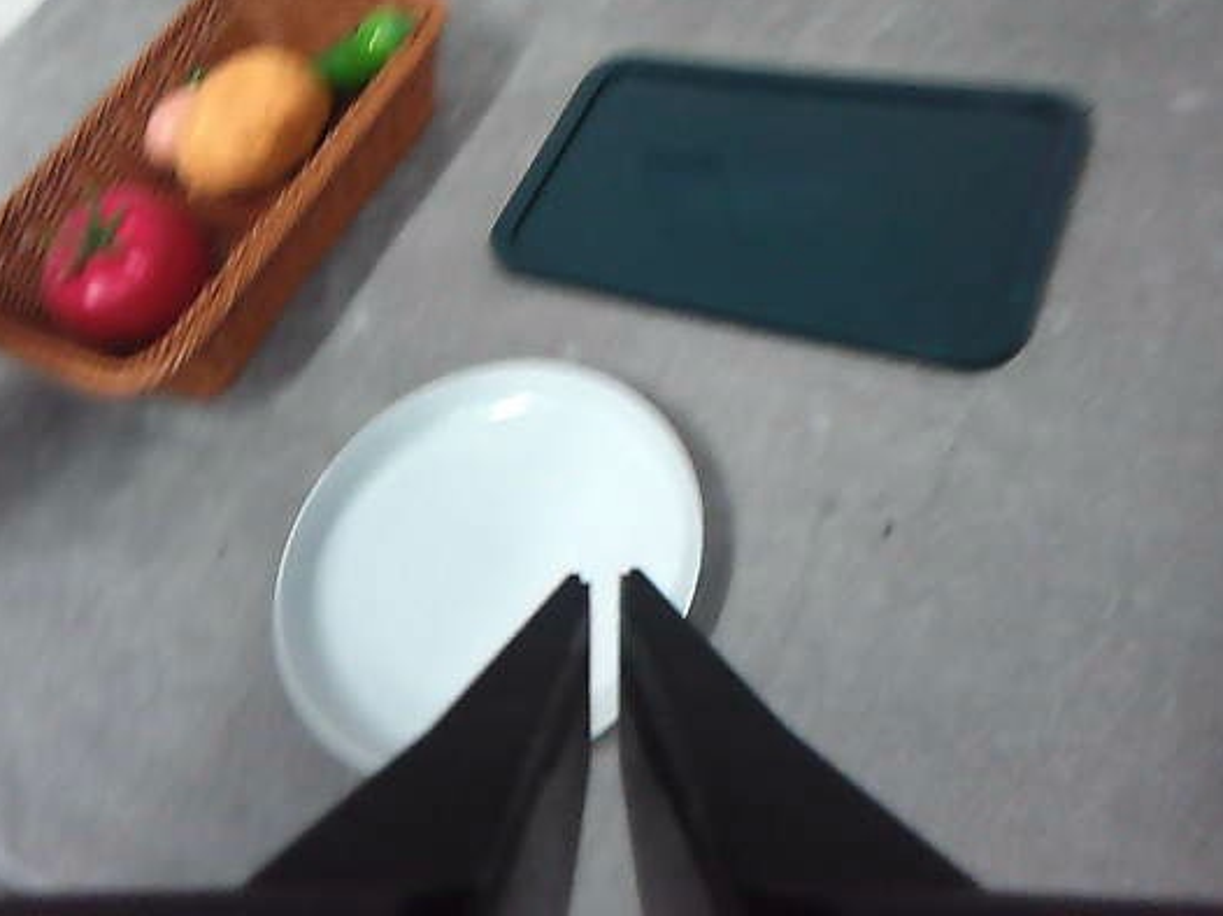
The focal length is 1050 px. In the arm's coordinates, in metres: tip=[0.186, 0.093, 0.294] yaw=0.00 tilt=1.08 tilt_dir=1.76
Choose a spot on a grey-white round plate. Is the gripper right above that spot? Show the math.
Grey-white round plate: at (491, 545)
Going straight down, the gripper lands: below the picture
Error right in the picture ≈ -0.135 m
Error up in the picture ≈ 0.163 m
Picture right, in the arm's axes = (cos(yaw), sin(yaw)) = (cos(0.00), sin(0.00)) = (1.000, 0.000)
Picture up, in the arm's axes = (-sin(yaw), cos(yaw)) = (0.000, 1.000)
Move = error right × picture right + error up × picture up = -0.135 × (1.000, 0.000) + 0.163 × (0.000, 1.000) = (-0.135, 0.163) m
New position = tip + move = (0.186, 0.093) + (-0.135, 0.163) = (0.051, 0.256) m
Length of the move = √((-0.135)² + 0.163²) = 0.212 m
Lined up (within 0.02 m)? 0.212 ≥ 0.02, so no
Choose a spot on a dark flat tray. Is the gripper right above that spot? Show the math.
Dark flat tray: at (803, 208)
Going straight down, the gripper lands: below the picture
Error right in the picture ≈ 0.017 m
Error up in the picture ≈ 0.319 m
Picture right, in the arm's axes = (cos(yaw), sin(yaw)) = (cos(0.00), sin(0.00)) = (1.000, 0.000)
Picture up, in the arm's axes = (-sin(yaw), cos(yaw)) = (0.000, 1.000)
Move = error right × picture right + error up × picture up = 0.017 × (1.000, 0.000) + 0.319 × (0.000, 1.000) = (0.017, 0.319) m
New position = tip + move = (0.186, 0.093) + (0.017, 0.319) = (0.203, 0.412) m
Length of the move = √(0.017² + 0.319²) = 0.319 m
Lined up (within 0.02 m)? 0.319 ≥ 0.02, so no
